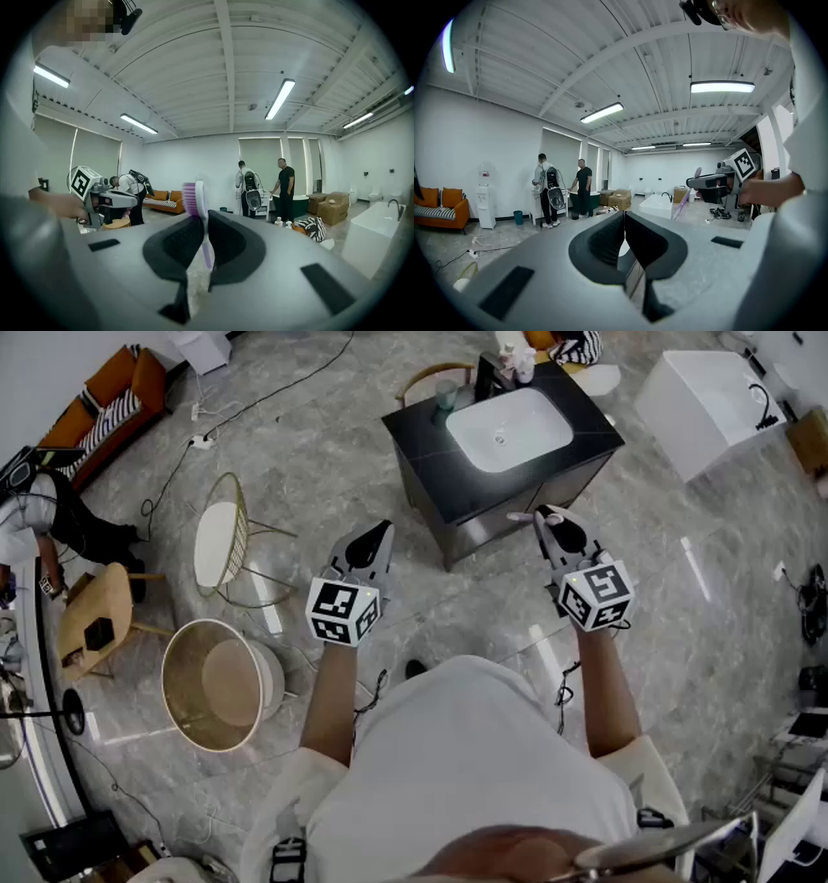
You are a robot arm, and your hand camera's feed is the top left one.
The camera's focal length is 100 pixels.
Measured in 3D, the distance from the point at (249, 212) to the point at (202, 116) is 278.5 cm.
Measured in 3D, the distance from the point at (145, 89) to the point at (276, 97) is 230.8 cm.
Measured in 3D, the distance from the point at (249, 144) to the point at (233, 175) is 119.5 cm.
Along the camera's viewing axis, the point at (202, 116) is 241.6 cm out.
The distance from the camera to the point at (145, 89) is 135.1 cm.
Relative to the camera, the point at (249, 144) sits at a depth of 308.9 cm.
